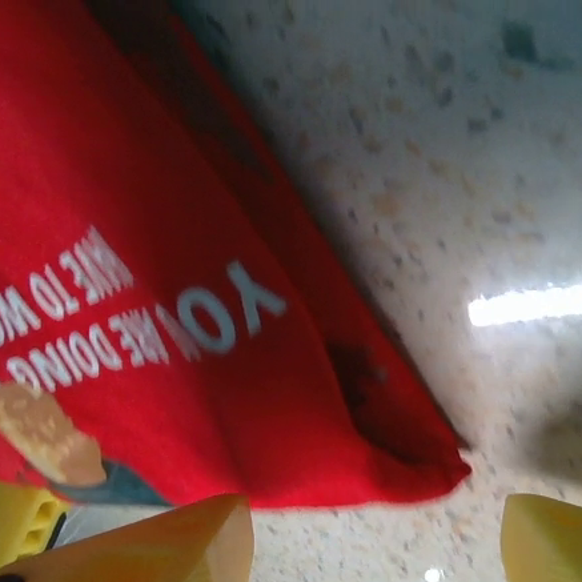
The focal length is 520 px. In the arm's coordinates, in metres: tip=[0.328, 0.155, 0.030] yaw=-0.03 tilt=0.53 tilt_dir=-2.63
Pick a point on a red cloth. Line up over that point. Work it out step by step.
Red cloth: at (140, 269)
Spot straight below the gripper: (393, 485)
Gap right in the image ≈ -0.042 m
Gap up in the image ≈ 0.041 m
Image right, in the arm's axes = (cos(yaw), sin(yaw)) = (cos(-0.03), sin(-0.03)) = (1.000, -0.030)
Image up, in the arm's axes = (-sin(yaw), cos(yaw)) = (0.030, 1.000)
Move = gap right · image right + gap up · image up = -0.042 · (1.000, -0.030) + 0.041 · (0.030, 1.000) = (-0.041, 0.042) m
Target = tip + move = (0.328, 0.155) + (-0.041, 0.042) = (0.287, 0.197) m
Length of the move = √((-0.041)² + 0.042²) = 0.059 m
Lined up before the move (within 0.02 m)? 0.059 ≥ 0.02, so no
